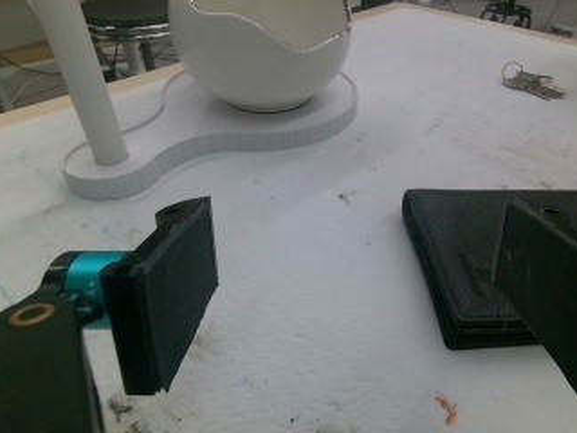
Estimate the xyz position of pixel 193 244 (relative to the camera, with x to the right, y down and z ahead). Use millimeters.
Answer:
(-21, 6, 91)

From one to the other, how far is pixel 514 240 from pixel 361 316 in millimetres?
101

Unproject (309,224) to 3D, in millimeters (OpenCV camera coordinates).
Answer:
(13, 5, 233)

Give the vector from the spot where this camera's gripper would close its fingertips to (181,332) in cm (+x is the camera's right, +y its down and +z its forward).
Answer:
(-4.1, 1.7, -2.9)

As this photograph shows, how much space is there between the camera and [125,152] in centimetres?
26.4

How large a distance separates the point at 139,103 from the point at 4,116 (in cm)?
10.8

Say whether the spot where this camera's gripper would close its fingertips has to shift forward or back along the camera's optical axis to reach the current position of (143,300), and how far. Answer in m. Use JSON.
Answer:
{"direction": "back", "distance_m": 0.043}

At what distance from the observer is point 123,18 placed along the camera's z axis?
3.190 feet

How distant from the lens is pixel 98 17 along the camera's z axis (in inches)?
38.55

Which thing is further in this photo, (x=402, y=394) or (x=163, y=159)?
(x=163, y=159)

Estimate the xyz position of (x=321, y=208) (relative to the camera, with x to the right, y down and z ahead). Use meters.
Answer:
(0.021, -0.005, 0.245)

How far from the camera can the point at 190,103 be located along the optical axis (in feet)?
1.071

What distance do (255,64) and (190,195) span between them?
0.097m

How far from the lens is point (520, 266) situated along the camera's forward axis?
9.2 centimetres

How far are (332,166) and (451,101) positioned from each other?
17.0cm

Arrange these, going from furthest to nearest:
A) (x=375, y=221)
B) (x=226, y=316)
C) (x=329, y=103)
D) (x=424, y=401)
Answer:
1. (x=329, y=103)
2. (x=375, y=221)
3. (x=226, y=316)
4. (x=424, y=401)

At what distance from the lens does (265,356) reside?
169 millimetres

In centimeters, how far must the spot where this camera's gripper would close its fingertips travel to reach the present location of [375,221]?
12.7

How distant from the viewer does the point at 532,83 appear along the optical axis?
1.321 feet

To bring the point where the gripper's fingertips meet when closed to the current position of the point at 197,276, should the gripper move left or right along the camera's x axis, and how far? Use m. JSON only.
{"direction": "left", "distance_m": 0.040}

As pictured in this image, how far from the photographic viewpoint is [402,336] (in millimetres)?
174

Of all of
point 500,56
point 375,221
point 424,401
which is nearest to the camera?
point 424,401

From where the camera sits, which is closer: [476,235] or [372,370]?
[372,370]

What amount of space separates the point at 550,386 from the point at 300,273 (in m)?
0.122

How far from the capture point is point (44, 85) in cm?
191.3

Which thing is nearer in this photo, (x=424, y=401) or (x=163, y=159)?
(x=424, y=401)

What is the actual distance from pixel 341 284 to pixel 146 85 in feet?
0.952
